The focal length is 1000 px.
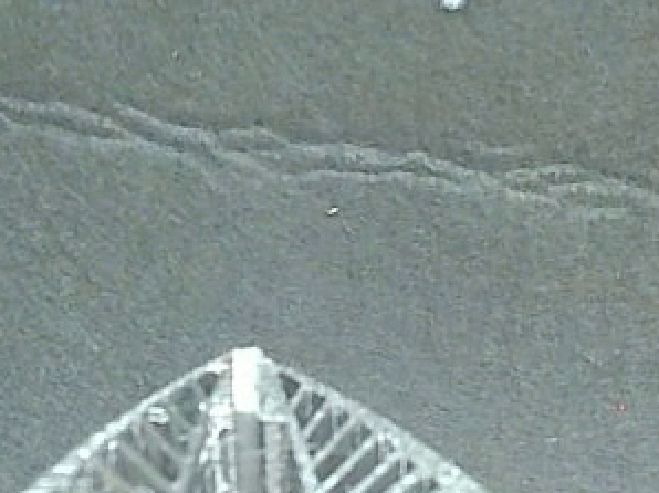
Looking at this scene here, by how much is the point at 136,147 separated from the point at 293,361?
0.299 feet

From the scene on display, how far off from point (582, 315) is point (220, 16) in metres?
0.153

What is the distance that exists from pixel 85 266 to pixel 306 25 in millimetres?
114

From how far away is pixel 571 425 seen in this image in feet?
1.018

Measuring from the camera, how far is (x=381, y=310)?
32.5 cm

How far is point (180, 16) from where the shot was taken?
339 mm

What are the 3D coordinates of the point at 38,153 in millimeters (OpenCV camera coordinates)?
(-102, -33, 357)

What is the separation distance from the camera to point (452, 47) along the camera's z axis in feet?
1.028

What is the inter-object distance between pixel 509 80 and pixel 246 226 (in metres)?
0.098

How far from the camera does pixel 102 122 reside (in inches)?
13.75

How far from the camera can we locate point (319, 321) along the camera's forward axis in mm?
331

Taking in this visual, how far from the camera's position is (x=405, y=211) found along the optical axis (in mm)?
321

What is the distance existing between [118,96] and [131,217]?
0.137ft

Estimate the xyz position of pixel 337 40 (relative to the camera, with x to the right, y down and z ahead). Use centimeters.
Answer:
(0.3, -6.6, 32.4)

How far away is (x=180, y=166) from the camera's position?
1.121 ft

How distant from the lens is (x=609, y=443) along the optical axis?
12.11 inches

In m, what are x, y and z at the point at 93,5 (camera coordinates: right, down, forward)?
(-0.081, -0.083, 0.348)
